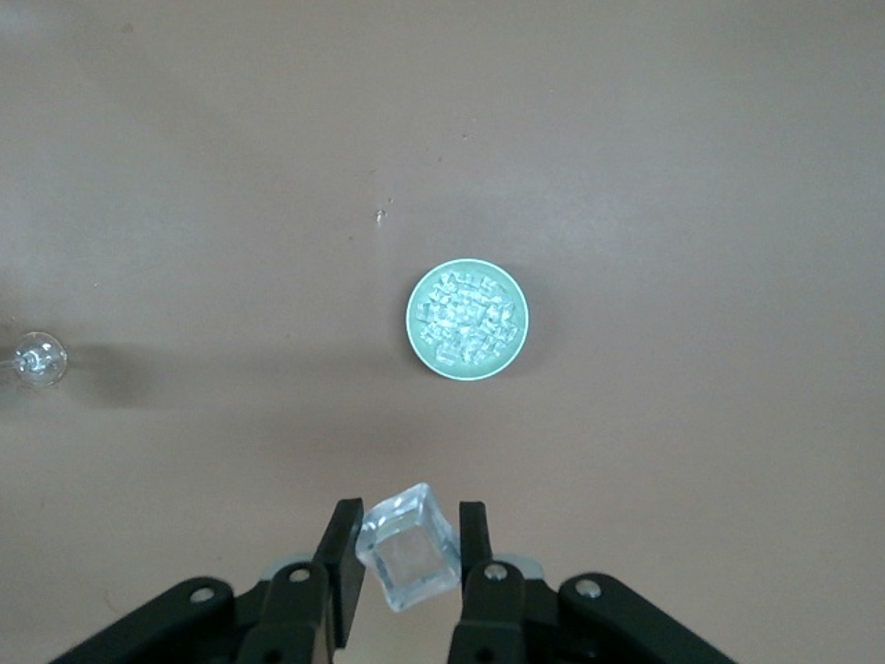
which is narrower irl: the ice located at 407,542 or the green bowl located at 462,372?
the ice
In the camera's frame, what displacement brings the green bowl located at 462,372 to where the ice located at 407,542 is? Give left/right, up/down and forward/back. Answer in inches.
left 1.2 inches, then down 0.8 inches, then back 17.7 inches
